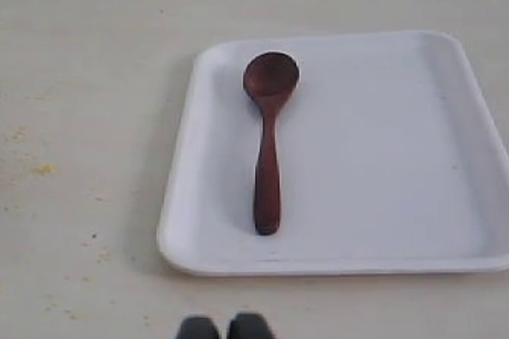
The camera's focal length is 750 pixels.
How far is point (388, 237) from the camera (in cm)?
40.1
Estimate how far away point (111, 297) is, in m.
0.384
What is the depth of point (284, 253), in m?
0.398
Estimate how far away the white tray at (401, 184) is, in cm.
44.7
